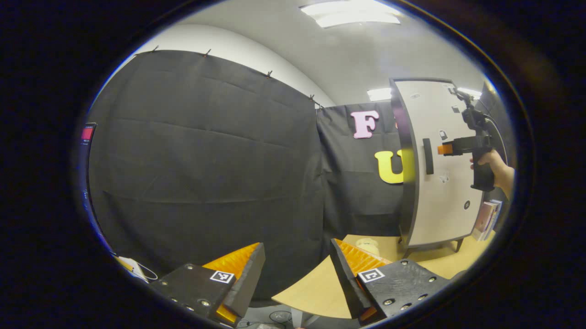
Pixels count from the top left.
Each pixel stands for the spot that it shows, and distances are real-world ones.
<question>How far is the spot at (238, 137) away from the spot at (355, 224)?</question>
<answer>Approx. 1.161 metres</answer>
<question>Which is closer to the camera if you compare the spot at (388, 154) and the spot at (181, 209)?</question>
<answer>The spot at (181, 209)</answer>
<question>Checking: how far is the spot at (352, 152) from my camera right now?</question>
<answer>Approx. 1.258 metres</answer>
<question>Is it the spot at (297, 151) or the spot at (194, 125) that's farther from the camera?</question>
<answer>The spot at (297, 151)</answer>
